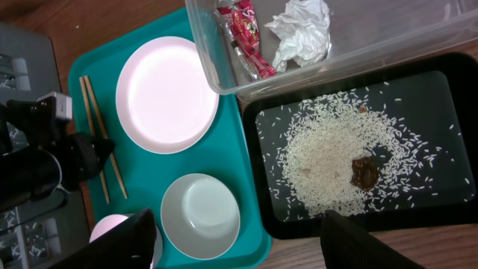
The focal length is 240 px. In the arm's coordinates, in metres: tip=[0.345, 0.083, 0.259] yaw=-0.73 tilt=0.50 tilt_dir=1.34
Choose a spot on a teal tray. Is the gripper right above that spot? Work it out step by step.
Teal tray: pixel (216, 157)
Spot straight below the gripper: (284, 158)
Gap right in the image: about -0.103 m
Gap up in the image: about -0.001 m
Image right, in the arm's axes = (cos(yaw), sin(yaw)) = (cos(-0.73), sin(-0.73)) = (0.745, -0.667)
Image up, in the arm's axes = (-sin(yaw), cos(yaw)) = (0.667, 0.745)
Move = gap right * image right + gap up * image up = -0.103 * (0.745, -0.667) + (-0.001) * (0.667, 0.745) = (-0.077, 0.068) m
Goal = tip + move = (0.345, 0.083) + (-0.077, 0.068) = (0.268, 0.151) m
Length of the move = sqrt((-0.077)^2 + 0.068^2) = 0.103 m
Lined up (within 0.02 m)? 0.103 >= 0.02, so no
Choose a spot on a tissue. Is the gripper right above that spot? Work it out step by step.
Tissue: pixel (299, 26)
Spot straight below the gripper: (284, 158)
Gap right in the image: about 0.023 m
Gap up in the image: about 0.168 m
Image right, in the arm's axes = (cos(yaw), sin(yaw)) = (cos(-0.73), sin(-0.73)) = (0.745, -0.667)
Image up, in the arm's axes = (-sin(yaw), cos(yaw)) = (0.667, 0.745)
Move = gap right * image right + gap up * image up = 0.023 * (0.745, -0.667) + 0.168 * (0.667, 0.745) = (0.129, 0.110) m
Goal = tip + move = (0.345, 0.083) + (0.129, 0.110) = (0.474, 0.193) m
Length of the move = sqrt(0.129^2 + 0.110^2) = 0.170 m
Lined up (within 0.02 m)? 0.170 >= 0.02, so no
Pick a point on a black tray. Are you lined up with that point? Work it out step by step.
Black tray: pixel (452, 67)
Spot straight below the gripper: (284, 158)
Gap right in the image: about 0.197 m
Gap up in the image: about 0.114 m
Image right, in the arm's axes = (cos(yaw), sin(yaw)) = (cos(-0.73), sin(-0.73)) = (0.745, -0.667)
Image up, in the arm's axes = (-sin(yaw), cos(yaw)) = (0.667, 0.745)
Move = gap right * image right + gap up * image up = 0.197 * (0.745, -0.667) + 0.114 * (0.667, 0.745) = (0.223, -0.046) m
Goal = tip + move = (0.345, 0.083) + (0.223, -0.046) = (0.568, 0.037) m
Length of the move = sqrt(0.223^2 + (-0.046)^2) = 0.228 m
Lined up (within 0.02 m)? 0.228 >= 0.02, so no
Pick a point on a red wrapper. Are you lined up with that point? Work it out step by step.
Red wrapper: pixel (240, 14)
Spot straight below the gripper: (284, 158)
Gap right in the image: about -0.061 m
Gap up in the image: about 0.208 m
Image right, in the arm's axes = (cos(yaw), sin(yaw)) = (cos(-0.73), sin(-0.73)) = (0.745, -0.667)
Image up, in the arm's axes = (-sin(yaw), cos(yaw)) = (0.667, 0.745)
Move = gap right * image right + gap up * image up = -0.061 * (0.745, -0.667) + 0.208 * (0.667, 0.745) = (0.093, 0.196) m
Goal = tip + move = (0.345, 0.083) + (0.093, 0.196) = (0.438, 0.279) m
Length of the move = sqrt(0.093^2 + 0.196^2) = 0.217 m
Lined up (within 0.02 m)? 0.217 >= 0.02, so no
